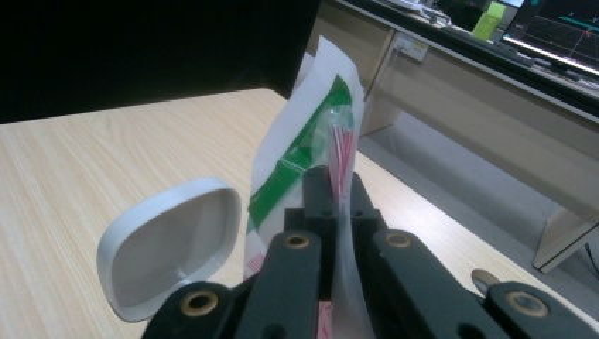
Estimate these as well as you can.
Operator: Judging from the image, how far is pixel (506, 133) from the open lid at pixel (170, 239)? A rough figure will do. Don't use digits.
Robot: one thousand seven hundred thirty-five millimetres
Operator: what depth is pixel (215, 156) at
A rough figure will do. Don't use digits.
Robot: four hundred fifty-nine millimetres
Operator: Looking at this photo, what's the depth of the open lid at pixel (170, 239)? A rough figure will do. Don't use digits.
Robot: one hundred forty-eight millimetres
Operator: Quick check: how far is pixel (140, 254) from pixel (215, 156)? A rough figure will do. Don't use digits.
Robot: three hundred thirty-three millimetres
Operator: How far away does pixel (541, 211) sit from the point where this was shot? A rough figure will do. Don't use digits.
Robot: one thousand nine hundred fifty-eight millimetres
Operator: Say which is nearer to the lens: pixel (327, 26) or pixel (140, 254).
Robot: pixel (140, 254)
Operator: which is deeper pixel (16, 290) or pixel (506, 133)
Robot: pixel (506, 133)
